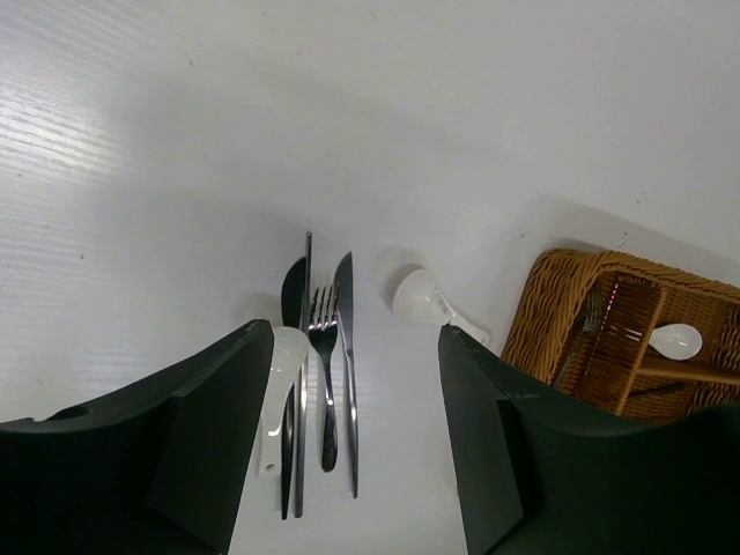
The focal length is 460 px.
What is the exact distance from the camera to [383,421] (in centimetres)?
38.6

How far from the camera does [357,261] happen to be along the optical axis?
335mm

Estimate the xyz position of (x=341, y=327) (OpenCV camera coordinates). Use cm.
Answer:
(-2.1, 3.5, 34.2)

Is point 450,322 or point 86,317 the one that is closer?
point 86,317

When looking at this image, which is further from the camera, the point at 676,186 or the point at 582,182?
the point at 676,186

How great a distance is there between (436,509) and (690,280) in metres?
0.331

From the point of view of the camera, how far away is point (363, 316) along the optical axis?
34.9 cm

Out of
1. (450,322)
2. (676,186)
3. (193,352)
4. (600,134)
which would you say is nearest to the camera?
(193,352)

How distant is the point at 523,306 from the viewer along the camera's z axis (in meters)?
0.416

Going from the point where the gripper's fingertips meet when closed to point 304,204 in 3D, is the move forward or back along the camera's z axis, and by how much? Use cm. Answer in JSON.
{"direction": "forward", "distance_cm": 15.6}

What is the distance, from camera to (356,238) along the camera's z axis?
12.97 inches

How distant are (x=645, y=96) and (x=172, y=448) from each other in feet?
1.631

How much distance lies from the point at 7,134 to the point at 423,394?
0.336 metres

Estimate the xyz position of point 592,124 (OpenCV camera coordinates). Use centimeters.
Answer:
(19.9, -14.1, 40.3)

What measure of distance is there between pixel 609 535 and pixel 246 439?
0.098 meters

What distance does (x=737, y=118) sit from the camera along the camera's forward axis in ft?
1.630

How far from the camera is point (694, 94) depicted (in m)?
0.454

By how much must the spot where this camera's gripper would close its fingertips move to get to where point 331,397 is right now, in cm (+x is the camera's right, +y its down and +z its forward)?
(-2.4, 7.3, 20.3)

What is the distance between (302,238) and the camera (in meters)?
0.311

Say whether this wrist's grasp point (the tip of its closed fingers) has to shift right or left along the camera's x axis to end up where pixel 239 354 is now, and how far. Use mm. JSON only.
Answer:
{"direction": "left", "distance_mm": 28}

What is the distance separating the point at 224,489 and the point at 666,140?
0.519 metres

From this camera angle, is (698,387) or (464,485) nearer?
(464,485)

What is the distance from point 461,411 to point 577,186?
1.203 feet

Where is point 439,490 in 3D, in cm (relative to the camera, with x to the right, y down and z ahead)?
(6.9, 20.5, 44.3)

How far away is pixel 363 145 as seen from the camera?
31.3 cm

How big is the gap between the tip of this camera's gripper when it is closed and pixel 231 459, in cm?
5.5

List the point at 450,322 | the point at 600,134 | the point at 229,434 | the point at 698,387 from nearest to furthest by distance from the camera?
the point at 229,434 → the point at 450,322 → the point at 600,134 → the point at 698,387
